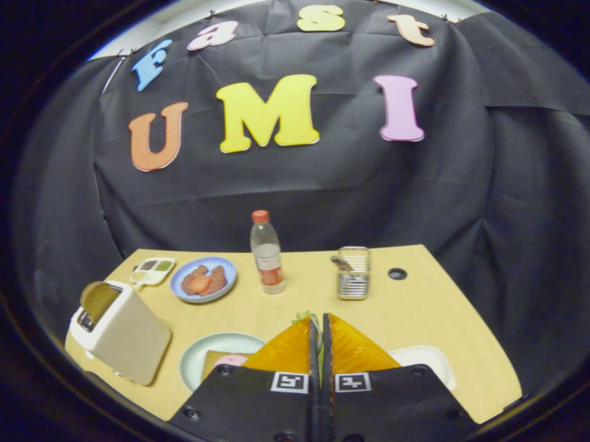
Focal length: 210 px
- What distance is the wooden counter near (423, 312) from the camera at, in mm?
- About 351 mm.
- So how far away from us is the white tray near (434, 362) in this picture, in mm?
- The depth is 215 mm.
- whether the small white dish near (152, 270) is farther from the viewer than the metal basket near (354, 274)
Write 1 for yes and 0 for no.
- 1
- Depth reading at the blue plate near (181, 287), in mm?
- 515 mm or so.
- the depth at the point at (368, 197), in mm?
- The camera is 735 mm from the point at (368, 197).
